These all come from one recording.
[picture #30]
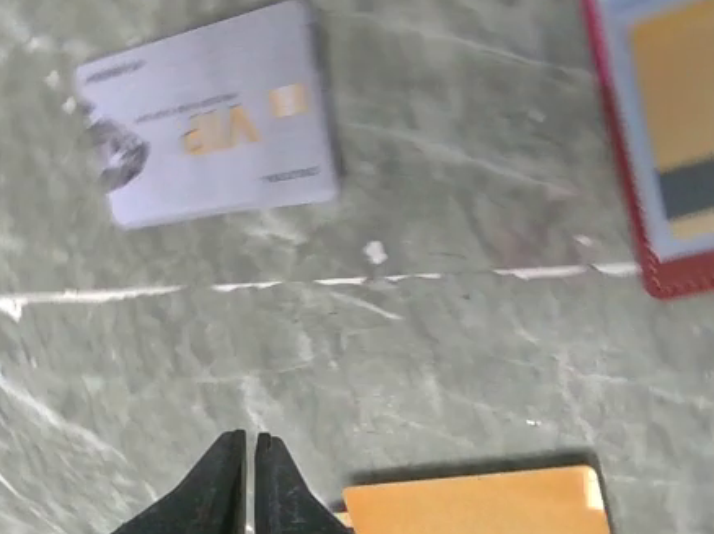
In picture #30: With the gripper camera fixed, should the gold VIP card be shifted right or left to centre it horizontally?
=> right
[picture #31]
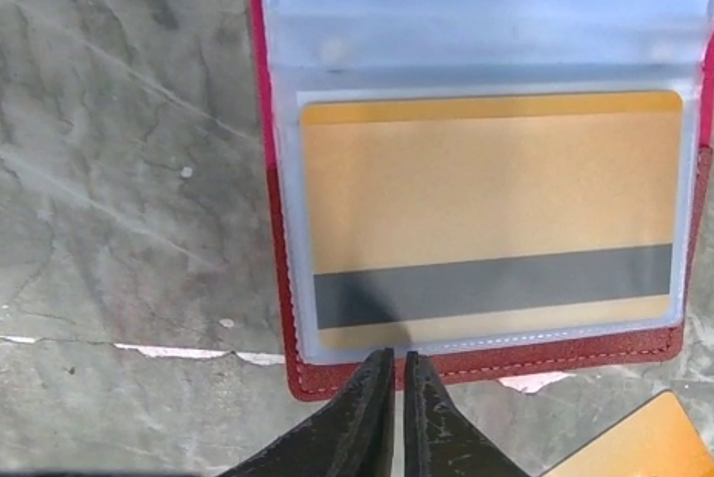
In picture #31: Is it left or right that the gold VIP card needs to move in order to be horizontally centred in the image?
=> left
